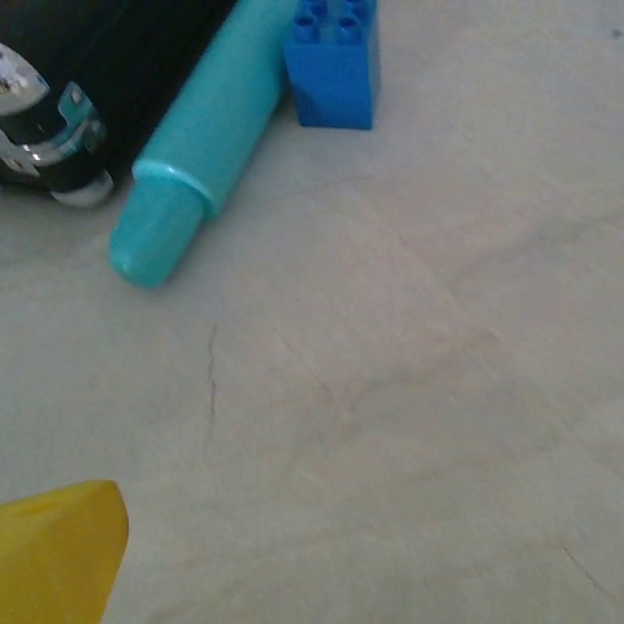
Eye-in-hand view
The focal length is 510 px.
1. gripper to the small blue brick at (336, 59) move?? left right up down fwd back
In centimetres, please. Use signs: + is right and down and forward.
(-2, -7, 14)
2. Test item: indicate whether the teal marker at (208, 137) is located left or right of the gripper.
left
3. Determine the axial distance between the fingertips and the teal marker at (208, 137). In centimetres, please.
12
